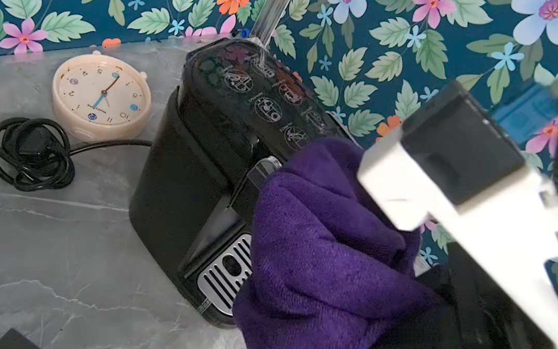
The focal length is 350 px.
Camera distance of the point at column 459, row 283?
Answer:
0.159 m
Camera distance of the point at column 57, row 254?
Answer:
0.362 m
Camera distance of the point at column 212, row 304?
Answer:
0.397 m
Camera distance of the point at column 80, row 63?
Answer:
0.463 m
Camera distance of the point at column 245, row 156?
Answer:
0.261 m
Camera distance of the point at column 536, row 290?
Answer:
0.128 m
